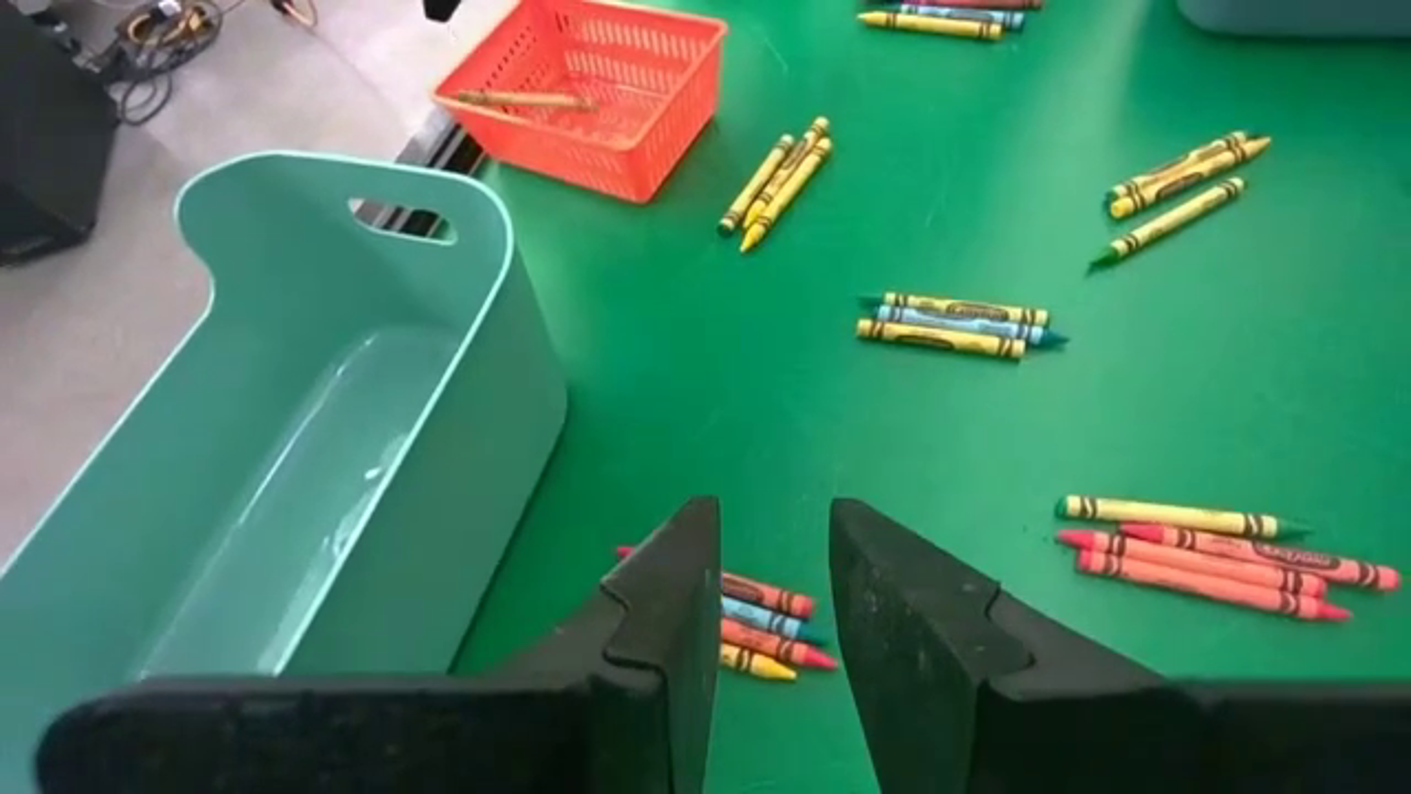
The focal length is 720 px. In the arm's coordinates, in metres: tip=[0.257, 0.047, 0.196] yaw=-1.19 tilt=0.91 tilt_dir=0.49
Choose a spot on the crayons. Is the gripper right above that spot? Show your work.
Crayons: at (750, 618)
Going straight down, the gripper lands at: (817, 721)
Offset right in the picture ≈ -0.024 m
Offset up in the picture ≈ 0.039 m
Picture right, in the arm's axes = (cos(yaw), sin(yaw)) = (cos(-1.19), sin(-1.19)) = (0.372, -0.928)
Picture up, in the arm's axes = (-sin(yaw), cos(yaw)) = (0.928, 0.372)
Move = offset right × picture right + offset up × picture up = -0.024 × (0.372, -0.928) + 0.039 × (0.928, 0.372) = (0.027, 0.037) m
Goal = tip + move = (0.257, 0.047) + (0.027, 0.037) = (0.284, 0.084) m
Distance to move = √(0.027² + 0.037²) = 0.046 m
Lined up (within 0.02 m)? 0.046 ≥ 0.02, so no
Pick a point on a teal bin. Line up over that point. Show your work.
Teal bin: at (289, 486)
Going straight down, the gripper lands at: (817, 721)
Offset right in the picture ≈ -0.264 m
Offset up in the picture ≈ 0.118 m
Picture right, in the arm's axes = (cos(yaw), sin(yaw)) = (cos(-1.19), sin(-1.19)) = (0.372, -0.928)
Picture up, in the arm's axes = (-sin(yaw), cos(yaw)) = (0.928, 0.372)
Move = offset right × picture right + offset up × picture up = -0.264 × (0.372, -0.928) + 0.118 × (0.928, 0.372) = (0.011, 0.289) m
Goal = tip + move = (0.257, 0.047) + (0.011, 0.289) = (0.268, 0.336) m
Distance to move = √(0.011² + 0.289²) = 0.289 m
Already lined up (within 0.02 m)? 0.289 ≥ 0.02, so no
